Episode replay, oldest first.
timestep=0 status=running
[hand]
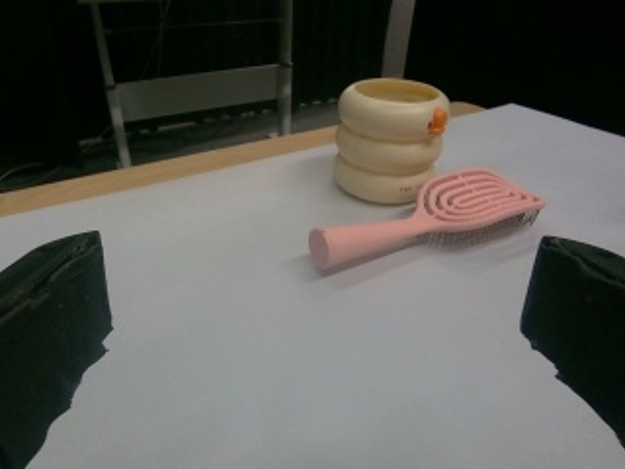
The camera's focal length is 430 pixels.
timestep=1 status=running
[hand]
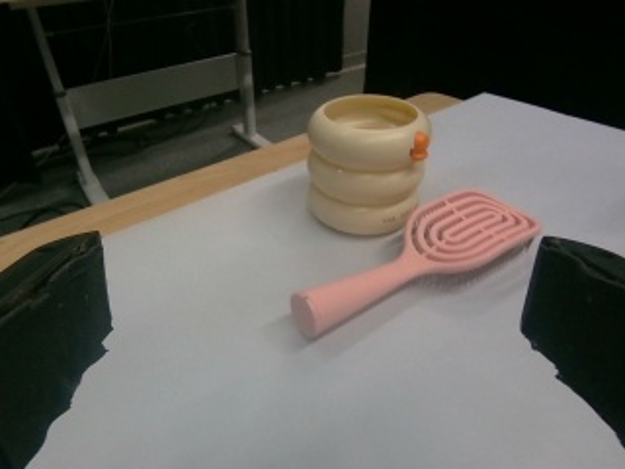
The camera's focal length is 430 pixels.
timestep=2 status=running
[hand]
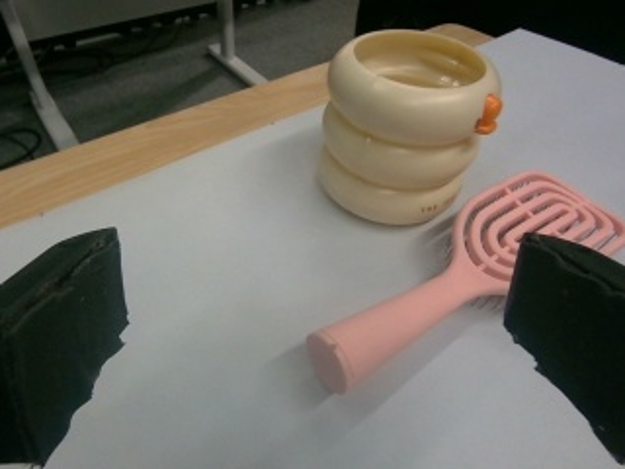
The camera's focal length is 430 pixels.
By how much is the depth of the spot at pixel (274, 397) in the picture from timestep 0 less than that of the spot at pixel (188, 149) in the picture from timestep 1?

168.4 centimetres

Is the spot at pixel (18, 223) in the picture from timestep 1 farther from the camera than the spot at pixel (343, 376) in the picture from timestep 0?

Yes

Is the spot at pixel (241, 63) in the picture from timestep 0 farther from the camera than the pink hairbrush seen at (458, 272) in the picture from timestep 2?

Yes

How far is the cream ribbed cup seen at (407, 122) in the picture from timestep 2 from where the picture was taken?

23.5 centimetres

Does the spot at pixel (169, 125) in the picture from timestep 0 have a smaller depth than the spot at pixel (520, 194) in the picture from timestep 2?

No

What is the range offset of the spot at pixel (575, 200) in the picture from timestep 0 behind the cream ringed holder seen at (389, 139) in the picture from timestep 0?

6.9 centimetres

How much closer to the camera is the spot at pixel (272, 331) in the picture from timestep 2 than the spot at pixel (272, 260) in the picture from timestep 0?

10.6 centimetres

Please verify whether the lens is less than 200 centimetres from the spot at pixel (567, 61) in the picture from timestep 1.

Yes

